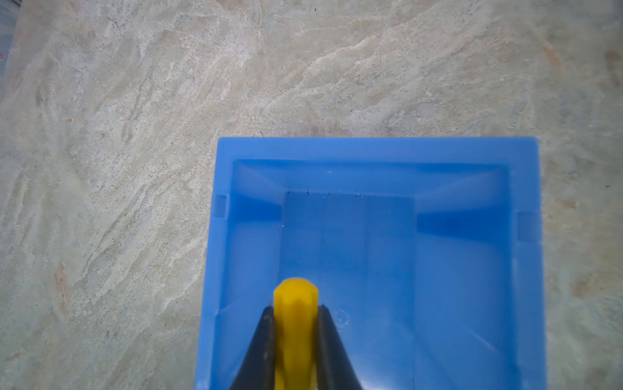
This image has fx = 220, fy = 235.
1. camera to pixel [162, 377] distance pls
(in centimeters) Answer in JSON.
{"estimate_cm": 23.4}
2. does pixel [92, 15] sit further than 66 centimeters away from the lens
Answer in JSON.
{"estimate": false}
3. Between pixel [303, 327] and pixel [539, 121], how far is it, in centimeters? Answer in JSON.
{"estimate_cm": 25.7}
4. Between pixel [433, 120] and pixel [348, 103], what's the distance, in centimeters? Answer in JSON.
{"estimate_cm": 8.1}
5. Pixel [303, 327] or pixel [348, 103]: which one is nearer the camera? Answer in JSON.
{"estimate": "pixel [303, 327]"}
6. Not the pixel distance, the real one: how far is pixel [162, 377] from pixel [249, 286], in centimeters? Answer in JSON.
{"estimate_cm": 18.6}
7. Which is the closer of the two, pixel [539, 121] or pixel [249, 286]? Answer in JSON.
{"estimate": "pixel [249, 286]"}
